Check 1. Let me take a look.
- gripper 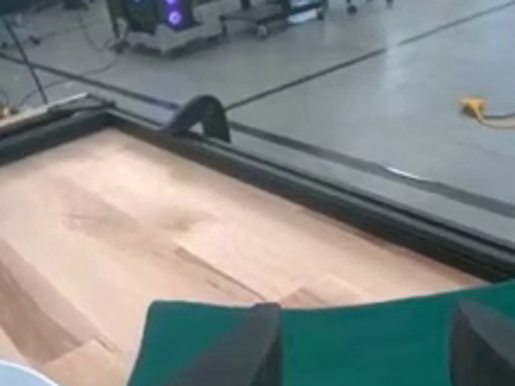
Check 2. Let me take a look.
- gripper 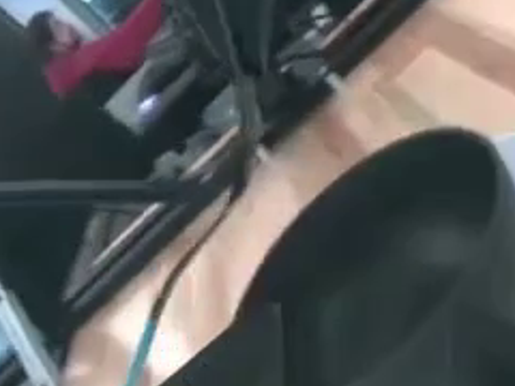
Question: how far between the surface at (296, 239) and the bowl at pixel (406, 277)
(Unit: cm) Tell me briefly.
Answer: Close to 6 centimetres.

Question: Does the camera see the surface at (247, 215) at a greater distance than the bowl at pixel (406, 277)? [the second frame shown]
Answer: Yes.

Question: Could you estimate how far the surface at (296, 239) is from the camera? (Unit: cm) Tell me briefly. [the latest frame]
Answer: 37 centimetres.

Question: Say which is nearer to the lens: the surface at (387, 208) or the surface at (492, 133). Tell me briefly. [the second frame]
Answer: Pretty sure it's the surface at (387, 208).

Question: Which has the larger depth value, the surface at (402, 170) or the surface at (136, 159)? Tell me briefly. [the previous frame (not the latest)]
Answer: The surface at (402, 170), it's more distant.

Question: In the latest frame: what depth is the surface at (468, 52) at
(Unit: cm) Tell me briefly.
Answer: Roughly 55 centimetres.

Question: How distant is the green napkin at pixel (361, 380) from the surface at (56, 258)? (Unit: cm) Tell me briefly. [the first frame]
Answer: Approximately 28 centimetres.

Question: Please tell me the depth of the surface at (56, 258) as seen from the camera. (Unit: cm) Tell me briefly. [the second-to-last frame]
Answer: I'd estimate 52 centimetres.

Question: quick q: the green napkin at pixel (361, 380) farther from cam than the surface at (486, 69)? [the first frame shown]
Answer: No.

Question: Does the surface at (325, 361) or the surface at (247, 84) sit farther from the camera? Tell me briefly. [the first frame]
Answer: The more distant is the surface at (247, 84).

